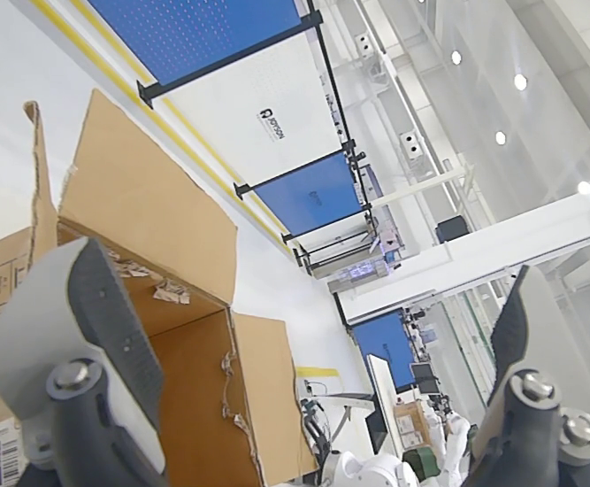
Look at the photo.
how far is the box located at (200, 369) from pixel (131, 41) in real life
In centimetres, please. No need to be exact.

227 centimetres.

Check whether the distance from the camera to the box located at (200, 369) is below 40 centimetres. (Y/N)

N.

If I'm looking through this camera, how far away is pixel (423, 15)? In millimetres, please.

7445 millimetres.

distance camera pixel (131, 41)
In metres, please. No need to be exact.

2.29 metres.

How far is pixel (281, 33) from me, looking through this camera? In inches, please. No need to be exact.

96 inches.

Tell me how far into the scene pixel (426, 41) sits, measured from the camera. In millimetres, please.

7509 millimetres.

